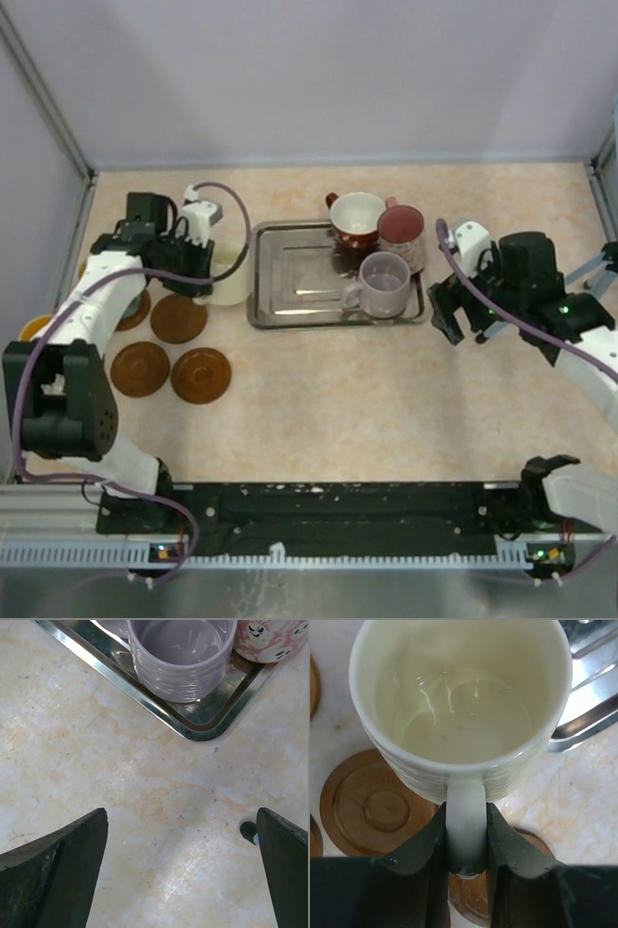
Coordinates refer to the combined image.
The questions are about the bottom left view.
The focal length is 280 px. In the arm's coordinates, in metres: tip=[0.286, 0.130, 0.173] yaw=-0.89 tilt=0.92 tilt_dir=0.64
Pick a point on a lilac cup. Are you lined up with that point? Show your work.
Lilac cup: at (181, 655)
Going straight down, the gripper lands at: (176, 800)
Offset right in the image ≈ 0.005 m
Offset up in the image ≈ 0.160 m
Image right, in the arm's axes = (cos(yaw), sin(yaw)) = (cos(-0.89), sin(-0.89)) = (0.629, -0.777)
Image up, in the arm's axes = (-sin(yaw), cos(yaw)) = (0.777, 0.629)
Move = offset right × image right + offset up × image up = 0.005 × (0.629, -0.777) + 0.160 × (0.777, 0.629) = (0.127, 0.097) m
New position = tip + move = (0.286, 0.130) + (0.127, 0.097) = (0.413, 0.227) m
Distance to move = √(0.127² + 0.097²) = 0.160 m
Lined up (within 0.02 m)? 0.160 ≥ 0.02, so no
